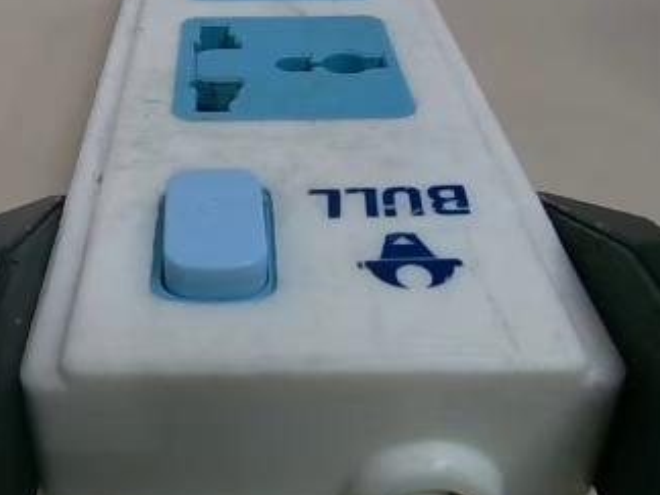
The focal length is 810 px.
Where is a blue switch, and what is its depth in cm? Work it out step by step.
Position in the image: (212, 235)
Edges: (155, 236), (273, 236)
Span in pixels = 273 - 155 = 118 px
Actual span: about 1.2 cm
Depth = focal length * actual span / span in pixels = 810 * 1.2 / 118 = 8.2 cm
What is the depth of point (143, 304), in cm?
7.8
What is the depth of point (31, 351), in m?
0.076
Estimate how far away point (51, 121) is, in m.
0.178
